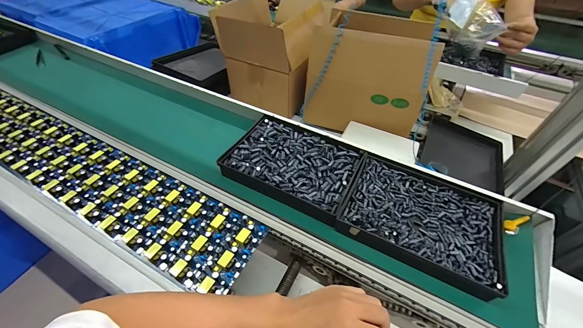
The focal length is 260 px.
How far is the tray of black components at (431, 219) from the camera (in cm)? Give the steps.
Edges: (340, 208), (507, 287)
True size ≈ 29.5 cm
Size in pixels = √((507 − 340)² + (287 − 208)²) = 185 px
Depth = focal length × true size ÷ size in pixels = 260 × 29.5 ÷ 185 = 41.5 cm
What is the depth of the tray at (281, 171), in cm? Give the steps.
Edges: (224, 153), (341, 205)
True size ≈ 23.9 cm
Size in pixels = √((341 − 224)² + (205 − 153)²) = 128 px
Depth = focal length × true size ÷ size in pixels = 260 × 23.9 ÷ 128 = 48.5 cm
